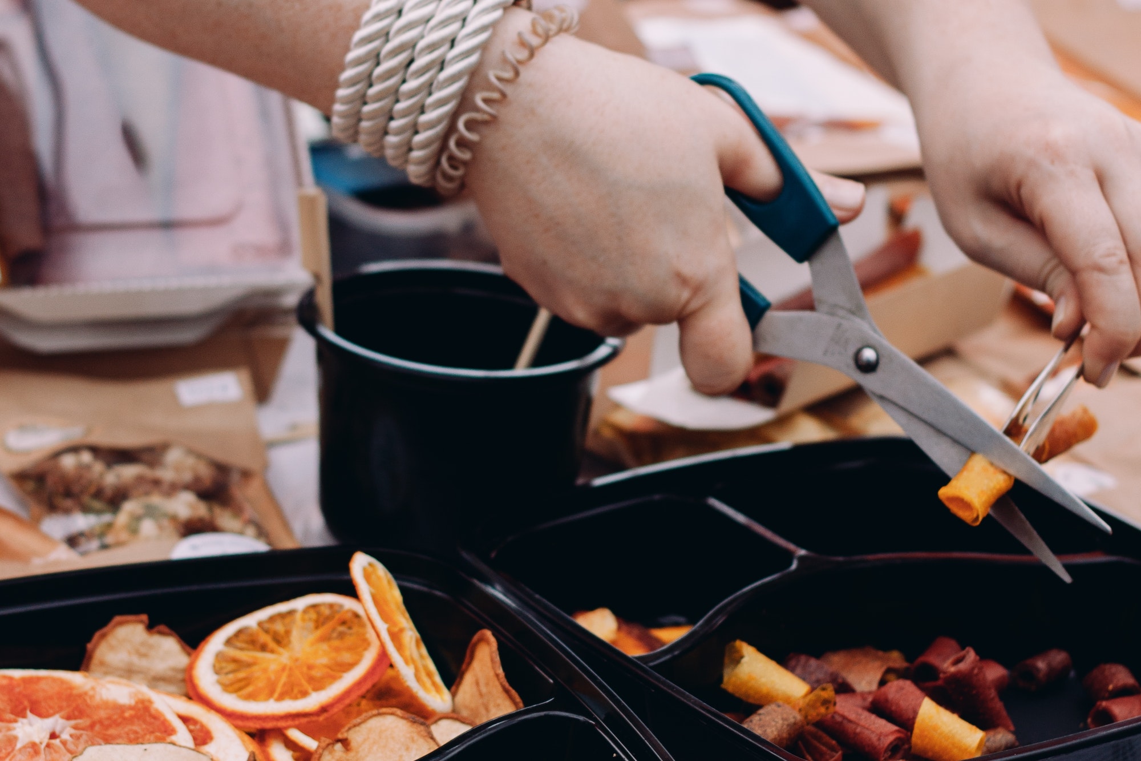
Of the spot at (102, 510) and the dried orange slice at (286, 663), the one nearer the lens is the dried orange slice at (286, 663).
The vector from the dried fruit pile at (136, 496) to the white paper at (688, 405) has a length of 25.1 cm.
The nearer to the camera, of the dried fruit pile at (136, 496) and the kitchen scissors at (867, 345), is the kitchen scissors.
